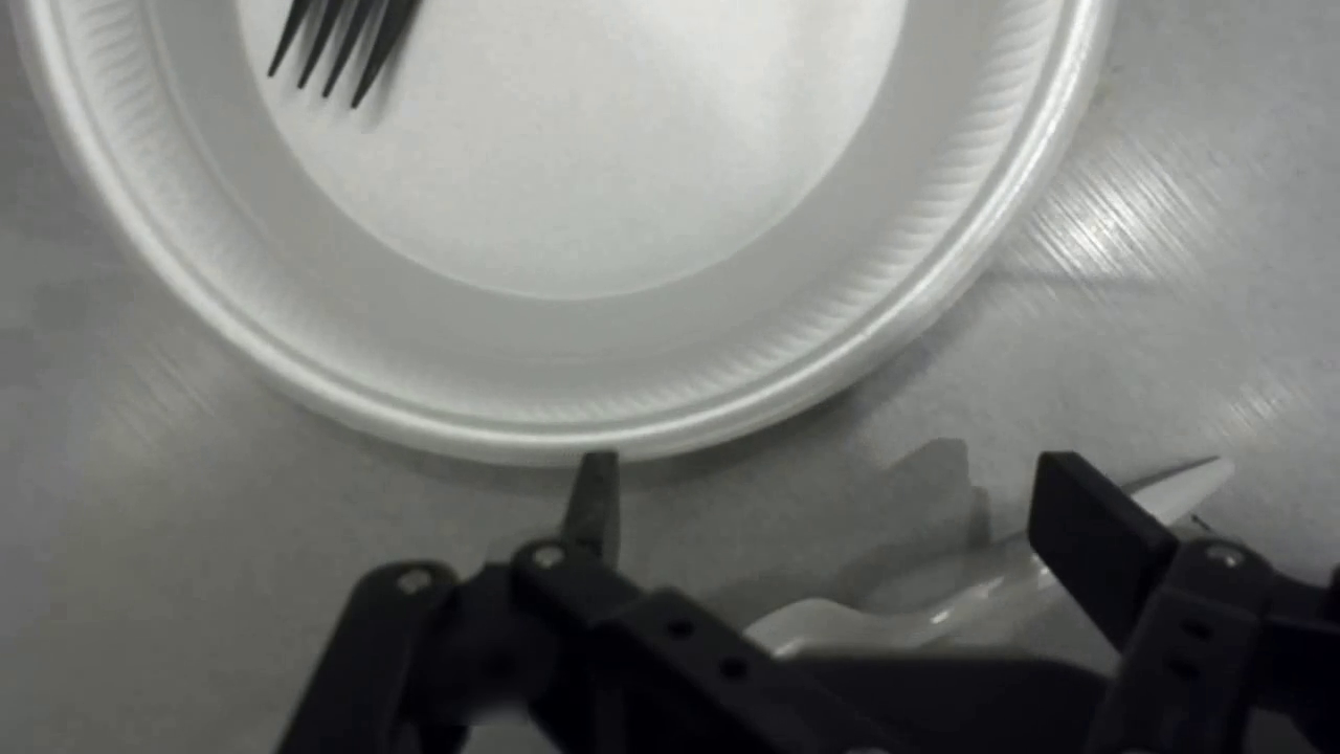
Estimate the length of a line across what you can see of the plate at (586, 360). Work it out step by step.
Real span ≈ 17.6 cm
Edges: (124, 233), (1014, 233)
Span in the image = 1014 − 124 = 890 px
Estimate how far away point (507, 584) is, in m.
0.114
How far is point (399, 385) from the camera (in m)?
0.160
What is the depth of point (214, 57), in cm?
17.3
